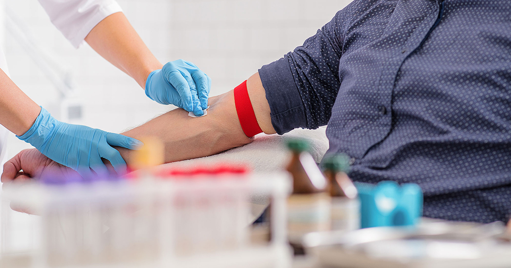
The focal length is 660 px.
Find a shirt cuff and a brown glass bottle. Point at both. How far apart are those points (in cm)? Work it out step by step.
Shirt cuff: pixel (282, 96), depth ~ 116.4 cm
Brown glass bottle: pixel (306, 193), depth ~ 70.3 cm
Offset across the image ~ 13.1 cm
Depth offset = 116.4 - 70.3 = 46.1 cm
Total distance = sqrt(offset across the image**2 + depth offset**2) = sqrt(13.1**2 + 46.1**2) = 47.9 cm
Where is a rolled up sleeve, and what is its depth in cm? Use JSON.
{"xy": [305, 81], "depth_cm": 116.8}
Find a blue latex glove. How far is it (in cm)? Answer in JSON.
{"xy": [77, 145], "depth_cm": 116.8}
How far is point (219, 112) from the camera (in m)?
1.203
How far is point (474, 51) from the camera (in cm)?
99.4
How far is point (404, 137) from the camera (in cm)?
99.6
